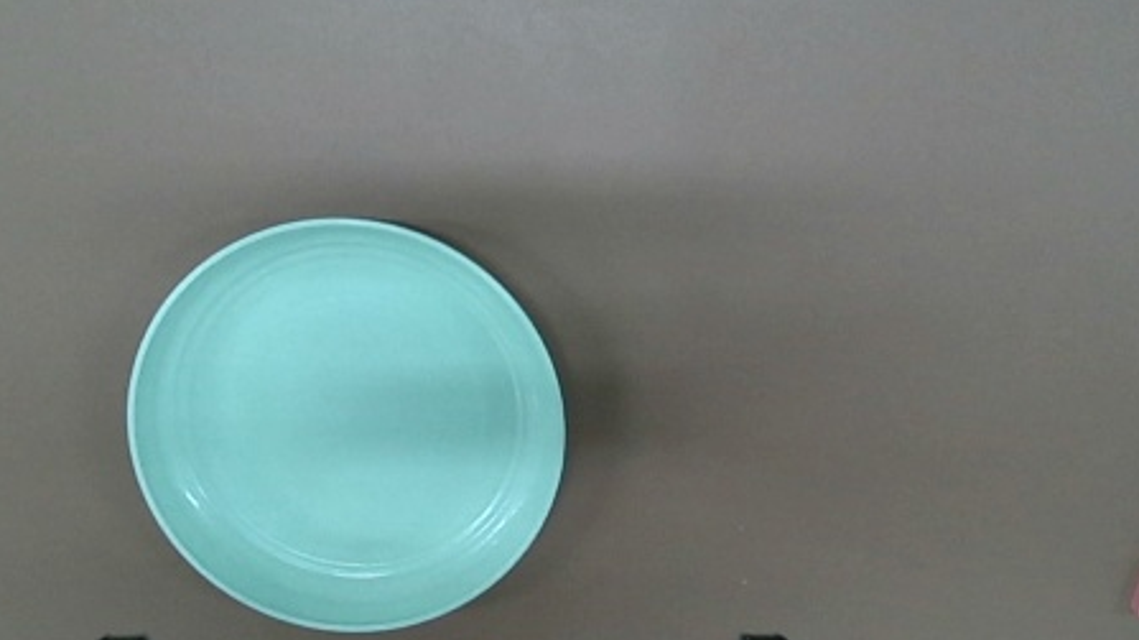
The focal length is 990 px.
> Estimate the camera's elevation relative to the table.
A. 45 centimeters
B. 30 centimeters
A.
